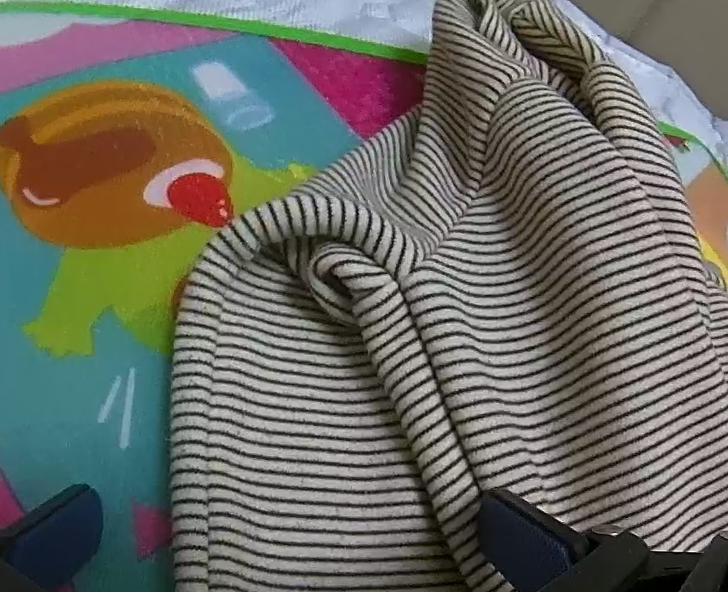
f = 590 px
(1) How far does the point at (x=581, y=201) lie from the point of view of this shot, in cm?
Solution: Roughly 18.2 cm.
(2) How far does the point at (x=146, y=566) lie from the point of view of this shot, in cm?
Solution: Approximately 12.8 cm.
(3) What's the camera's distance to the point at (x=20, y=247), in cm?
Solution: Roughly 16.1 cm from the viewpoint.
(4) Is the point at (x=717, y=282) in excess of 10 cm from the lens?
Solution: yes
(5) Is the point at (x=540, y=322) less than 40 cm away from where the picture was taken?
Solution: yes
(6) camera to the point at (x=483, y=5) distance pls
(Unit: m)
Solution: About 0.243 m.
